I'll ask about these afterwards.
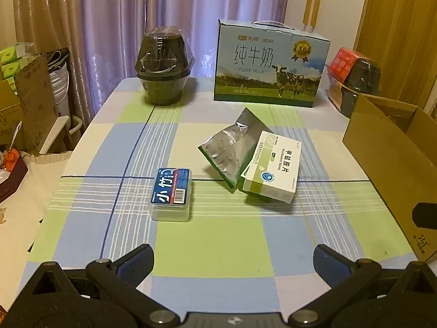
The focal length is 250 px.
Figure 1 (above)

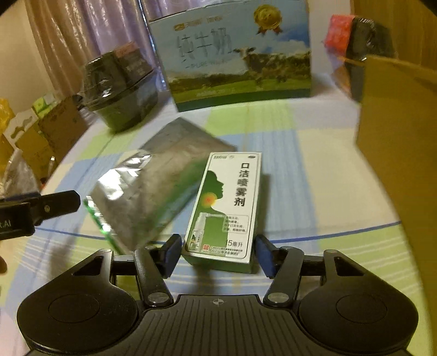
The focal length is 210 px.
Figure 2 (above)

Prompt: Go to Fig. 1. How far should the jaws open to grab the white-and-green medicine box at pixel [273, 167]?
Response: Around 71 millimeters across.

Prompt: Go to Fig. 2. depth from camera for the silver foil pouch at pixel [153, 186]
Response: The depth is 196 millimeters.

